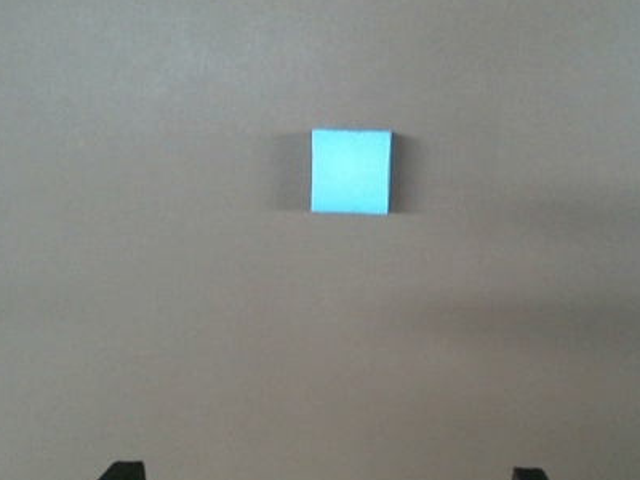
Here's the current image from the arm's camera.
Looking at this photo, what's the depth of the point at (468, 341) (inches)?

20.9 in.

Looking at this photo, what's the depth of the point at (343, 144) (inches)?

18.3 in.

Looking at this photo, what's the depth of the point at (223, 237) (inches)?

21.4 in.

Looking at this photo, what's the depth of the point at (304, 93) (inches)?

20.3 in.

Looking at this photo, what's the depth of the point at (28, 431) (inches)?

23.5 in.

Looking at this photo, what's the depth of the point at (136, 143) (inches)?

21.2 in.

